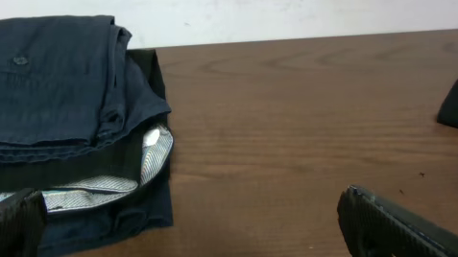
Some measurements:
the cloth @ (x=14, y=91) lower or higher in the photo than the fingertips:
higher
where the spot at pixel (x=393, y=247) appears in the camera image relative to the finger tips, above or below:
below
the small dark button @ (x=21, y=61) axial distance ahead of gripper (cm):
23.0
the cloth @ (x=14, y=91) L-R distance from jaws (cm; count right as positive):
-16.9
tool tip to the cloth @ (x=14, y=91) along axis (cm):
19.4
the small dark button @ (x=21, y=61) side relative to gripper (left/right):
left
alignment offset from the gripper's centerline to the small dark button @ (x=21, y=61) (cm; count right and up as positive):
(-17.7, -4.0)
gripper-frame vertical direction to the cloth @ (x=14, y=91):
down
